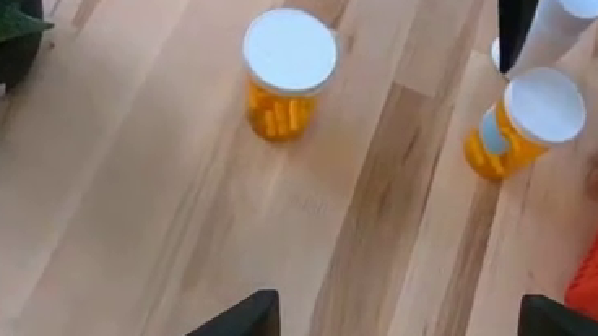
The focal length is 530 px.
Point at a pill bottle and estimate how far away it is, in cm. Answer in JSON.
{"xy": [288, 41], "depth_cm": 25.2}
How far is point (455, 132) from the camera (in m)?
0.34
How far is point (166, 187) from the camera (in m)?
0.28
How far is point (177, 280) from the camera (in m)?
0.27
